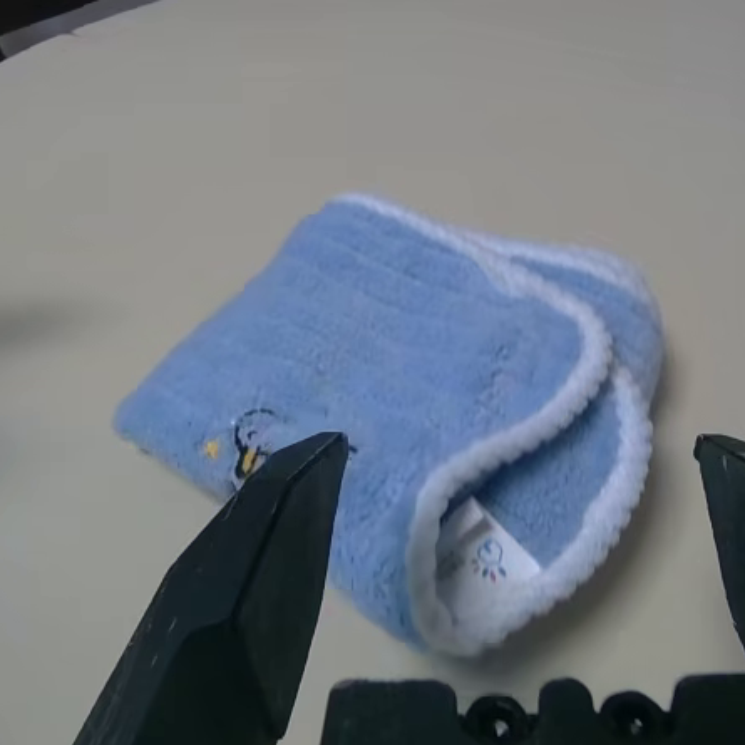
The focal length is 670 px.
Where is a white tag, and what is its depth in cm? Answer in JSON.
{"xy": [482, 560], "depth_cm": 16.5}
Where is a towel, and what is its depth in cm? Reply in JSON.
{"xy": [482, 367], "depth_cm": 19.6}
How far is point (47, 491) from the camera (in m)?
0.23
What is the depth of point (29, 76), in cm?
59.2
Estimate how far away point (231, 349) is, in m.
0.22
